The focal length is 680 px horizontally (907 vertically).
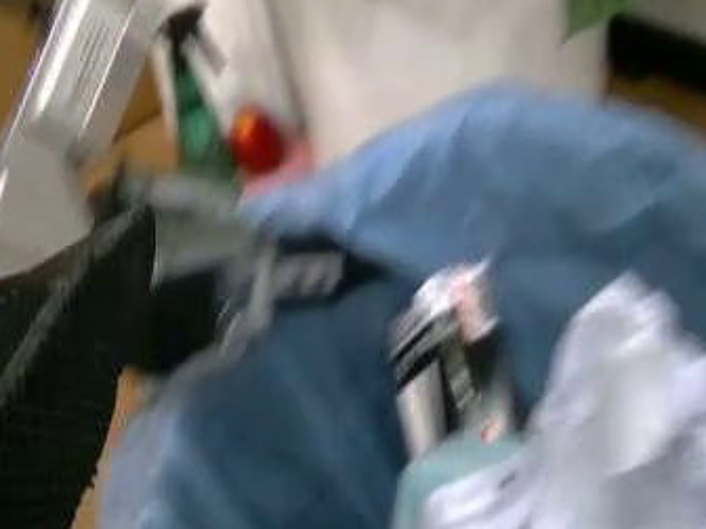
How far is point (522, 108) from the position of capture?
24.7 centimetres

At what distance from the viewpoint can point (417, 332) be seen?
0.280 m

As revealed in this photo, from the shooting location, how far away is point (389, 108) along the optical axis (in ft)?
2.146

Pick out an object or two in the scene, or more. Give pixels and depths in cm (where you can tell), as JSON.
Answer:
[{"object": "crumpled white paper wad", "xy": [612, 527]}, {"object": "small wrapper", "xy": [444, 339], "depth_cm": 27.5}]

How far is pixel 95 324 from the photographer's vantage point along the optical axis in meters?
0.097

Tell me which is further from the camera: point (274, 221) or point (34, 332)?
point (274, 221)

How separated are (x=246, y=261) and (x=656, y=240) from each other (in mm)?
148

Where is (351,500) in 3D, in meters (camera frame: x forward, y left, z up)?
(0.303, 0.000, -0.078)

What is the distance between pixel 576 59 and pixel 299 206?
1.600 feet

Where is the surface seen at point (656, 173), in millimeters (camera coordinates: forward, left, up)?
(233, -107, 24)

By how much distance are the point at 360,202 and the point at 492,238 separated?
0.055 metres

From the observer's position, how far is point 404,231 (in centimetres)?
27.8

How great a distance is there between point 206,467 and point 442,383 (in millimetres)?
94

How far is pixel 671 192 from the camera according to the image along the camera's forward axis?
0.763 feet

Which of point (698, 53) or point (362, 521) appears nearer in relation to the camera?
point (362, 521)

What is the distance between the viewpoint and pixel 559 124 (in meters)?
0.242

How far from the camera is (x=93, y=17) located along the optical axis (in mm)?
201

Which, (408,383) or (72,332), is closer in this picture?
(72,332)
